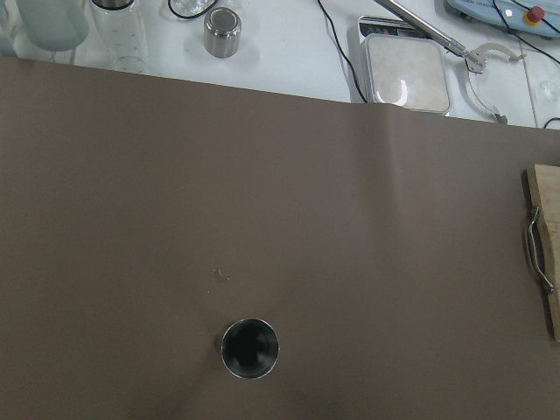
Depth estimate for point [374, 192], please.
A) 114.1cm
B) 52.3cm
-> B
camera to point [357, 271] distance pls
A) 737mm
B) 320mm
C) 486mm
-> C
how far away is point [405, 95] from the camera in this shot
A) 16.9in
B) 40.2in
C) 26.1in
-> C
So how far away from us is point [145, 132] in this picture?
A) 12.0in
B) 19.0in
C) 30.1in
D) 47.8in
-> B
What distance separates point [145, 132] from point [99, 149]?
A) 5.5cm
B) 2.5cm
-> A
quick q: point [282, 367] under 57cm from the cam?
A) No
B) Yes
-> B
